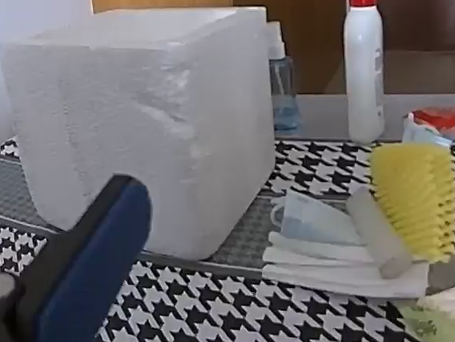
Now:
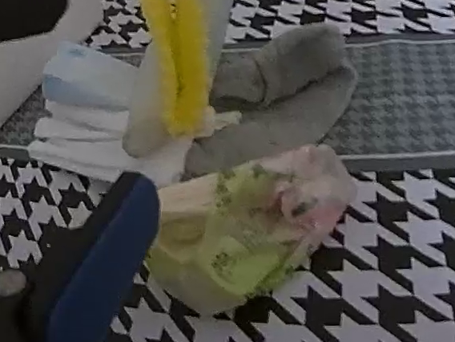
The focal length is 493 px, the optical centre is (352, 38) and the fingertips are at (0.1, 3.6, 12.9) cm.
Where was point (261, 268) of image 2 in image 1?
out of view
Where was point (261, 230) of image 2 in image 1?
out of view
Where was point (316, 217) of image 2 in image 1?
out of view
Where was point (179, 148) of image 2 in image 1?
[420, 272]
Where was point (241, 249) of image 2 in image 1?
out of view
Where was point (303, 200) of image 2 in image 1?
out of view
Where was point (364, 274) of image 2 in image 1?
out of view
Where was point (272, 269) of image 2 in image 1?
out of view
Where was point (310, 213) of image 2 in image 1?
out of view
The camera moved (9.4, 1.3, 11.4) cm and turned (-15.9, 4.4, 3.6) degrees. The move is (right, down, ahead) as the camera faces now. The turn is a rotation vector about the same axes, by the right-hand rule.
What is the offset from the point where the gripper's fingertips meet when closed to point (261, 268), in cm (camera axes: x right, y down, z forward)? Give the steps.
In image 1: out of view, so can't triangulate
Estimated depth ≈ 14.8 cm
Right of the camera ≈ -3.0 cm
Down from the camera ≈ 7.6 cm
Offset = (right, down, depth) − fingertips = (-3.0, 7.6, 14.8) − (0.1, 3.6, 12.9) = (-3.1, 4.0, 1.9) cm
Would the fingertips close on that exact spot? no
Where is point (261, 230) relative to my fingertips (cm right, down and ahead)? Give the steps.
In image 1: out of view, so can't triangulate
Estimated depth ≈ 15.2 cm
Right of the camera ≈ -3.0 cm
Down from the camera ≈ 6.3 cm
Offset = (right, down, depth) − fingertips = (-3.0, 6.3, 15.2) − (0.1, 3.6, 12.9) = (-3.1, 2.7, 2.3) cm
Would the fingertips close on that exact spot? no
